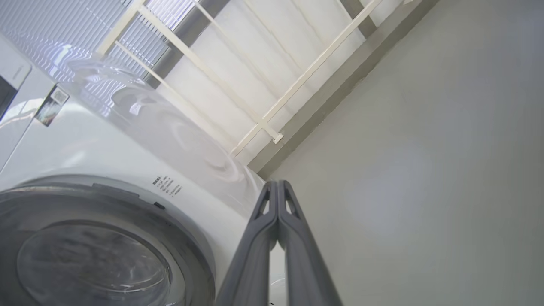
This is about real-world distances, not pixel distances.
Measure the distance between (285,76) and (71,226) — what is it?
3.418 ft

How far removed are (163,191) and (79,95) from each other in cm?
19.9

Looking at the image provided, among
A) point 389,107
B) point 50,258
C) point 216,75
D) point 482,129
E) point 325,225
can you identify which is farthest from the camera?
point 216,75

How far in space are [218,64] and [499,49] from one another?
1.07m

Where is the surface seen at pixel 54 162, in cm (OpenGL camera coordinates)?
(-34.5, -1.5, -31.9)

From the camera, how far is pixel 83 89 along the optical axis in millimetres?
339

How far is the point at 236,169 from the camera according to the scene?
0.68m

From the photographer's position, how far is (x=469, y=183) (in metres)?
0.44

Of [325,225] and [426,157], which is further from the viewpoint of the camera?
[325,225]

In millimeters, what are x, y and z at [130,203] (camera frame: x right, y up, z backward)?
(-236, -84, -348)

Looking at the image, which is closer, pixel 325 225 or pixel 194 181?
pixel 194 181

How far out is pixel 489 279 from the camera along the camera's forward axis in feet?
1.07

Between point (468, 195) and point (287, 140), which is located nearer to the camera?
point (468, 195)

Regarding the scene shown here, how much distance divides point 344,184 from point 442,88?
17.36 inches

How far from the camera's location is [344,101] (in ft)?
3.66

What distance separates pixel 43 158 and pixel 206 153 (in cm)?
32.6

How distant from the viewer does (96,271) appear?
0.45 meters

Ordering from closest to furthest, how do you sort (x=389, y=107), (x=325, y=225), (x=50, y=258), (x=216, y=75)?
(x=50, y=258), (x=325, y=225), (x=389, y=107), (x=216, y=75)

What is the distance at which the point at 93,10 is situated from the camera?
917mm

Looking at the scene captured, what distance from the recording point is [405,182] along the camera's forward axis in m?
0.56

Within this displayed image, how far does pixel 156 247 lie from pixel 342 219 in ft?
1.61

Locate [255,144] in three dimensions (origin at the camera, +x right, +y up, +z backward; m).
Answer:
(-0.094, 0.046, -1.229)

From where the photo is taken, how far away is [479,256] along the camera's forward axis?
0.35 meters
